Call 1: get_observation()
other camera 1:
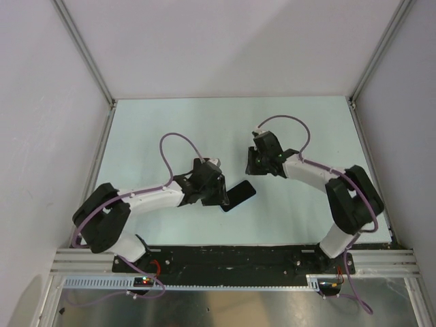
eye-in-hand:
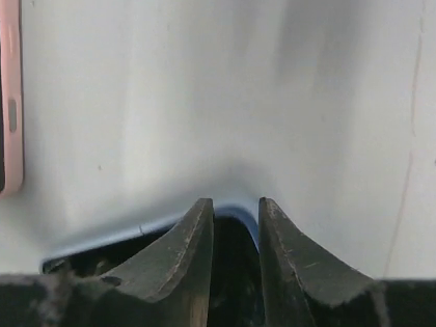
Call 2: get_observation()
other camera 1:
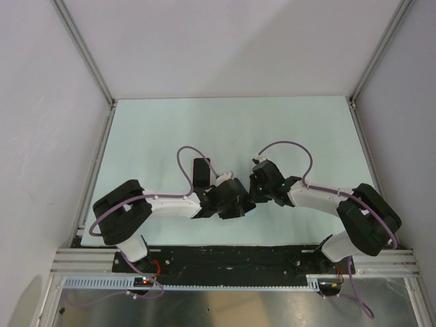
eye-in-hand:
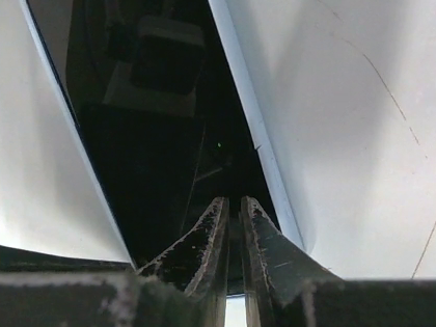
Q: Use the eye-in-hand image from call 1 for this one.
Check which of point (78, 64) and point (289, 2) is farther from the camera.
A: point (78, 64)
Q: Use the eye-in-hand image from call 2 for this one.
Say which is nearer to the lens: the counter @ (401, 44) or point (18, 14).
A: counter @ (401, 44)
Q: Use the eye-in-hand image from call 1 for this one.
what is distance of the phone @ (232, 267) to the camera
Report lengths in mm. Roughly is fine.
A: 200
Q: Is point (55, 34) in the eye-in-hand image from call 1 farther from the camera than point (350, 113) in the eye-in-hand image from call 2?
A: Yes.
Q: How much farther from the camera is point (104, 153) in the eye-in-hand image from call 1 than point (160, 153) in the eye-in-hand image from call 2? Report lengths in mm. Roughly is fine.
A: 62
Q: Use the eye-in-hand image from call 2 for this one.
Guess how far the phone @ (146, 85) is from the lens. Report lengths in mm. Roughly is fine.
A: 154
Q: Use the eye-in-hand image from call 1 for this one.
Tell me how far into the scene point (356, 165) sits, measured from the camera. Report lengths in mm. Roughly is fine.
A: 175
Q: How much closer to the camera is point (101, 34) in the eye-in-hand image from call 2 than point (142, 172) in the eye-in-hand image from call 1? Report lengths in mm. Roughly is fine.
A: 63
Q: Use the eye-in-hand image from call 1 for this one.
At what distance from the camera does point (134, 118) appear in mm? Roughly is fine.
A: 211
